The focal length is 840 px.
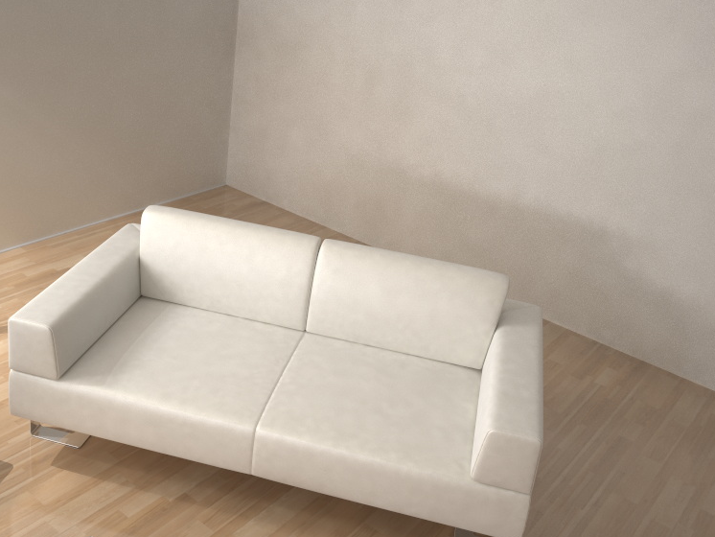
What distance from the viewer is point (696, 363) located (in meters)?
4.07

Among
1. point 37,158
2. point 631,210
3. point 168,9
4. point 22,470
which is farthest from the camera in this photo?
point 168,9

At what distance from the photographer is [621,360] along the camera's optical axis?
4211 millimetres

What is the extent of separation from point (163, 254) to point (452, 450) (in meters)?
1.35

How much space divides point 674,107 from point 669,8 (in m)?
0.45

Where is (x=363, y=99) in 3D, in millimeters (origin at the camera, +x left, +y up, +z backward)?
(-37, 973, -4760)

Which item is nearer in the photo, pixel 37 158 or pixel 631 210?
pixel 631 210

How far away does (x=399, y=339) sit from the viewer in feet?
10.6

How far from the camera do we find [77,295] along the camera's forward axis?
298 cm

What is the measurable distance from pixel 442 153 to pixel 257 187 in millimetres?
1459

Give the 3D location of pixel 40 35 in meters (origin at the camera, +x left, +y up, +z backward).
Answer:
(1.60, 1.17, -4.09)

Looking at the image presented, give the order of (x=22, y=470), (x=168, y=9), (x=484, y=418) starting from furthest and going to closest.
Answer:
(x=168, y=9), (x=22, y=470), (x=484, y=418)

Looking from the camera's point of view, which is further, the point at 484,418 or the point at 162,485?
the point at 162,485

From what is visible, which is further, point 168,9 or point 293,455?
point 168,9

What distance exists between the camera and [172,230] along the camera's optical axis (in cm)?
331

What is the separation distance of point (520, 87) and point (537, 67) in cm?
14

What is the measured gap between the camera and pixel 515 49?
4.12 m

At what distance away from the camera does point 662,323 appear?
411 cm

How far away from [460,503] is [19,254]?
2811 millimetres

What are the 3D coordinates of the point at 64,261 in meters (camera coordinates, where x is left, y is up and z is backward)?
(1.54, 0.04, -4.41)

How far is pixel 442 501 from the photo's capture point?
2733 millimetres

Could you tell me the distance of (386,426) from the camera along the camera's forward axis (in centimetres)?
284

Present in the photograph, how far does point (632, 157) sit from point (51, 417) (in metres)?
2.75
